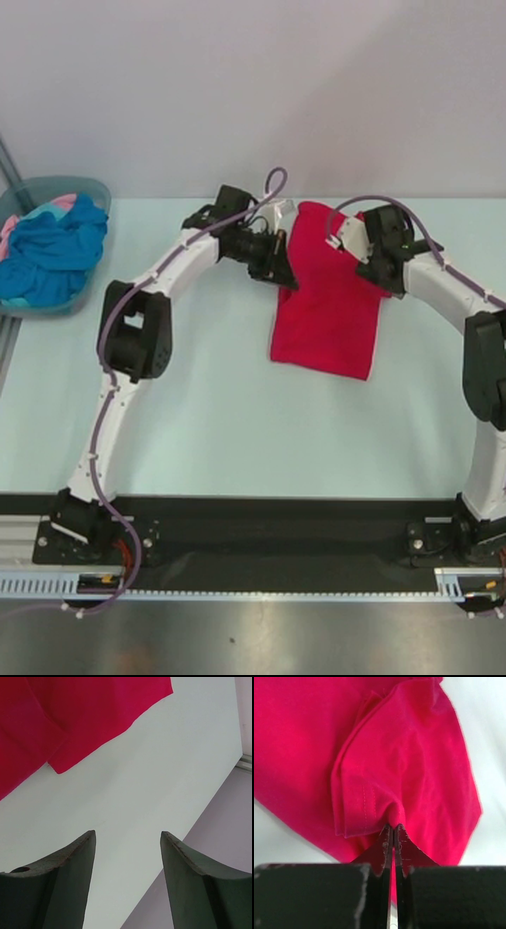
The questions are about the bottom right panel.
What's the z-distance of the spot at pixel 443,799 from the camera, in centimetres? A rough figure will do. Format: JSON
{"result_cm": 24}
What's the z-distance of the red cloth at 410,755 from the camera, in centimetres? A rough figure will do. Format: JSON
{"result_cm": 20}
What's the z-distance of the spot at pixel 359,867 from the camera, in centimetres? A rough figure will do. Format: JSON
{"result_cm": 4}
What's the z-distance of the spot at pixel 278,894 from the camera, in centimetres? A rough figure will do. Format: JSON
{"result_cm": 3}
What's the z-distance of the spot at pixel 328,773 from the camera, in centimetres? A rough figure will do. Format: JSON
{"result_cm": 16}
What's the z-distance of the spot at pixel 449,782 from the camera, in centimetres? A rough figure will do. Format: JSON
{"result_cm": 24}
